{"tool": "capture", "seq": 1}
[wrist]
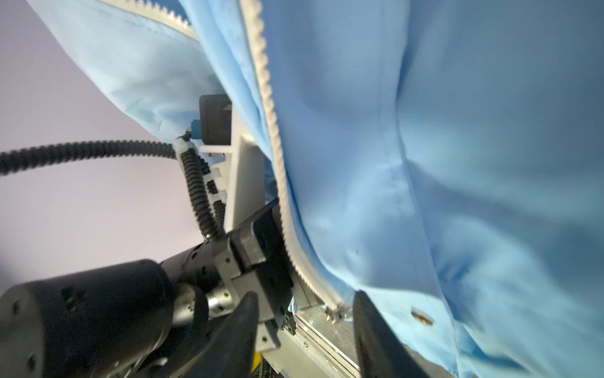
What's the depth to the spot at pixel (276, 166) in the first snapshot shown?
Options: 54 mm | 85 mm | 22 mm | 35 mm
85 mm
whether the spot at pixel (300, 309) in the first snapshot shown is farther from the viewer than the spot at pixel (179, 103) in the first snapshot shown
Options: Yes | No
No
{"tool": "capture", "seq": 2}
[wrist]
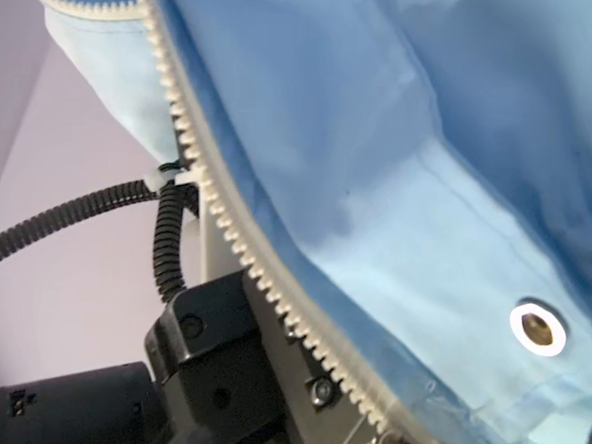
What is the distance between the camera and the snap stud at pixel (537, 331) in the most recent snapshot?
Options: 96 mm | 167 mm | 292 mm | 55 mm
96 mm
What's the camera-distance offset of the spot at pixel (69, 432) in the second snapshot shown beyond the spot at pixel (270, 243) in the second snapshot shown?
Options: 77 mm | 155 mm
77 mm
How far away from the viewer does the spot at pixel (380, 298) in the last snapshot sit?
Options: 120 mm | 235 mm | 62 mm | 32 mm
120 mm
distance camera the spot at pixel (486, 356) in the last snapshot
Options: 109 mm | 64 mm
109 mm
